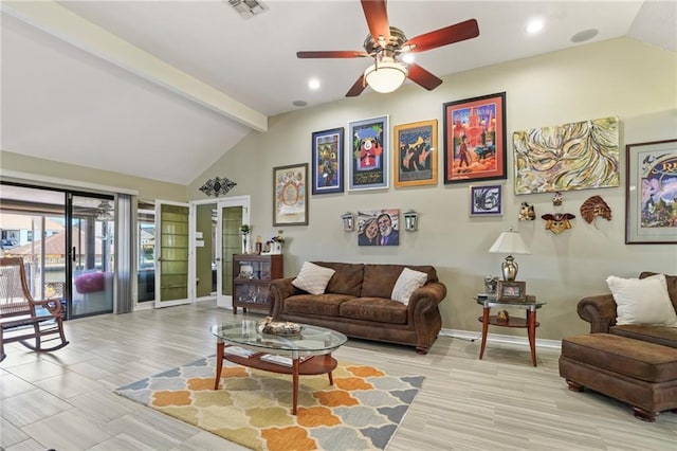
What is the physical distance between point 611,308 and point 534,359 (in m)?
0.85

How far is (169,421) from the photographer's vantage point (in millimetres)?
2266

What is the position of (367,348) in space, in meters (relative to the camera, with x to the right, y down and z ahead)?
(0.34, 1.46, 3.86)

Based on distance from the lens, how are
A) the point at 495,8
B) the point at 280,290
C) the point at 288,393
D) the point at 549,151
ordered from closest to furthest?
the point at 288,393 → the point at 495,8 → the point at 549,151 → the point at 280,290

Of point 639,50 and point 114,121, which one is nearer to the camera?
point 639,50

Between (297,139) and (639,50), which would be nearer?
(639,50)

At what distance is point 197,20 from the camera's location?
3.33m

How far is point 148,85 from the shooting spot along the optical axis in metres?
4.52

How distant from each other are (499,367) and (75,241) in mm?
6434

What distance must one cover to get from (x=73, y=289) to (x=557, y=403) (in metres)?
6.66

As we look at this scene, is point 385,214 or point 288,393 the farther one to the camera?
point 385,214

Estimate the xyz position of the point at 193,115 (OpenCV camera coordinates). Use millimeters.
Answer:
(-2424, -1825, 5422)

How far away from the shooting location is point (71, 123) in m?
4.55

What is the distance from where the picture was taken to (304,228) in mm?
5574

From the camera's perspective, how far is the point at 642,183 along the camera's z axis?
3.50 m

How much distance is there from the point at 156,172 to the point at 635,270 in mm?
7399

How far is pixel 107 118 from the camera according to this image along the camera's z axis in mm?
4723

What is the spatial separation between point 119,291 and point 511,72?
7.04 metres

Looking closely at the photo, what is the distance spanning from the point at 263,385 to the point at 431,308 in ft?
6.17

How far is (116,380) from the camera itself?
115 inches

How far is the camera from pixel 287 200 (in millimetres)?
5742

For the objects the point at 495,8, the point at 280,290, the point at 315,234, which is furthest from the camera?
the point at 315,234

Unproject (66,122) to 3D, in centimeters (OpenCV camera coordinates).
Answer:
(-377, -143, 450)
